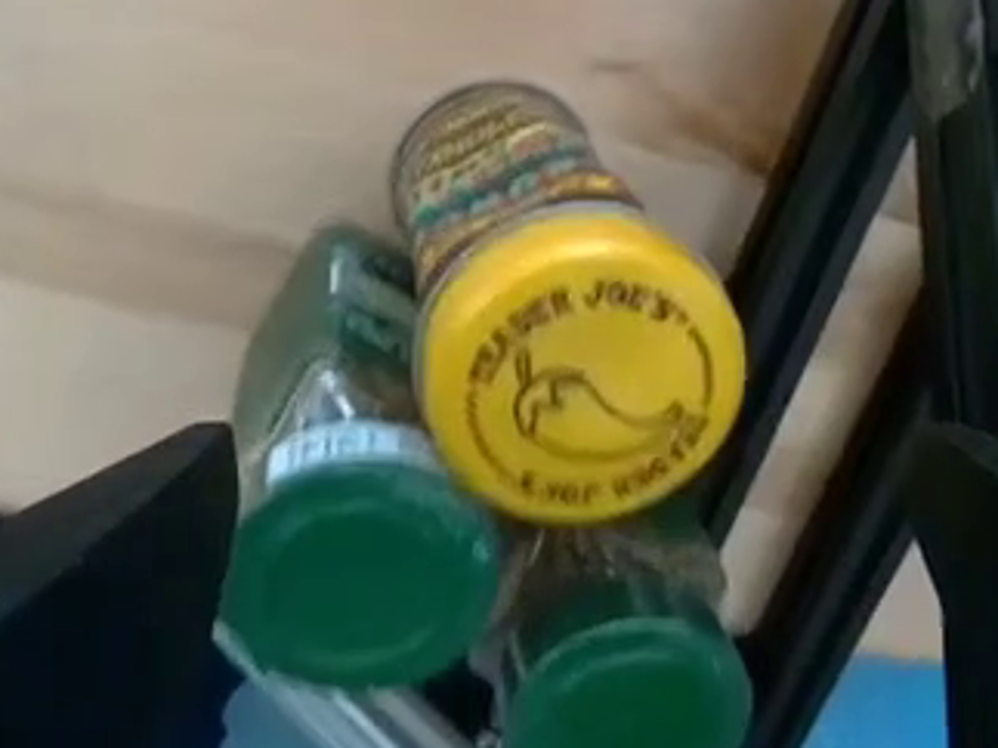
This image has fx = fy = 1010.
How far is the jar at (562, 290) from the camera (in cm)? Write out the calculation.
Actual size ≈ 4.3 cm
Edges: (423, 413), (643, 219)
Apparent size = √((643 − 423)² + (413 − 219)²) = 293 px
Depth = focal length × actual size ÷ apparent size = 1010 × 4.3 ÷ 293 = 14.8 cm
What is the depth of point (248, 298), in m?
0.251
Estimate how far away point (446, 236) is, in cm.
16.9
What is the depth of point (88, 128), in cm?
22.9
